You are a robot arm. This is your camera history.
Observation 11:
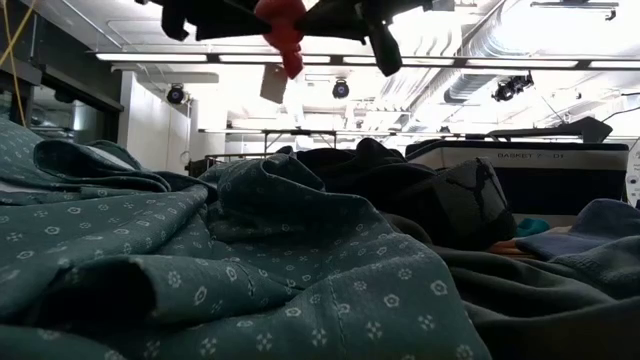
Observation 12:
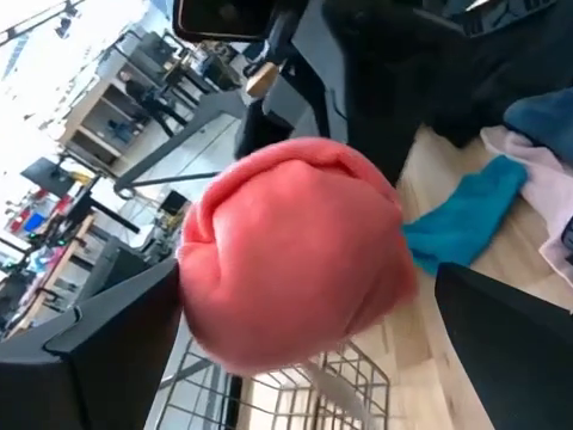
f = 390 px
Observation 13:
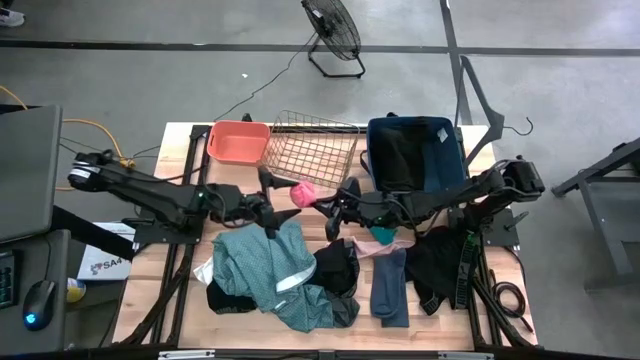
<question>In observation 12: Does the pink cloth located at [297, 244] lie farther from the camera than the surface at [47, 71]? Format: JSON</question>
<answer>{"result": false}</answer>
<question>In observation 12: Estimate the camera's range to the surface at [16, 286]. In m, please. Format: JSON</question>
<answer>{"result_m": 3.36}</answer>
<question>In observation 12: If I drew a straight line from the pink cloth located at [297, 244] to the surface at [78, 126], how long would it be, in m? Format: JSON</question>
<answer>{"result_m": 5.38}</answer>
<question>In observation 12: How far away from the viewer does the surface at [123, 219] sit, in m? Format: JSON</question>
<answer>{"result_m": 4.14}</answer>
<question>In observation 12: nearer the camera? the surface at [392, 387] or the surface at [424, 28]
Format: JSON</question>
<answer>{"result": "surface at [424, 28]"}</answer>
